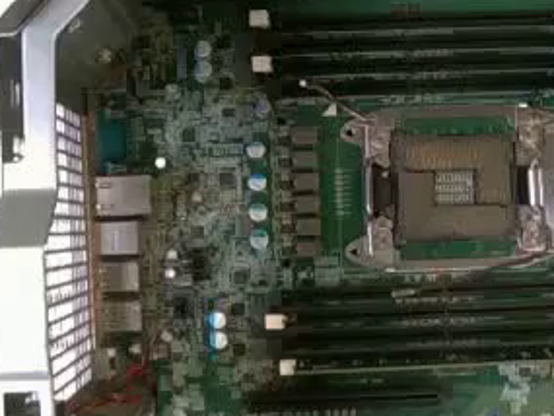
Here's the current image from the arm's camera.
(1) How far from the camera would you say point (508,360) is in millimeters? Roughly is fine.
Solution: 351 mm
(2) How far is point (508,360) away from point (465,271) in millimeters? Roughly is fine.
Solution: 46 mm
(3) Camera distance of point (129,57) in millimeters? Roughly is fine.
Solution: 356 mm
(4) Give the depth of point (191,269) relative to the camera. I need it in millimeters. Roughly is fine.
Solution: 353 mm
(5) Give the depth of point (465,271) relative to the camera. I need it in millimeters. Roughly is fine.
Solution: 354 mm
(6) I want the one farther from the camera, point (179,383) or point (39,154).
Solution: point (179,383)
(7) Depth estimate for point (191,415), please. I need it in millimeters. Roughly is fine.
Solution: 354 mm
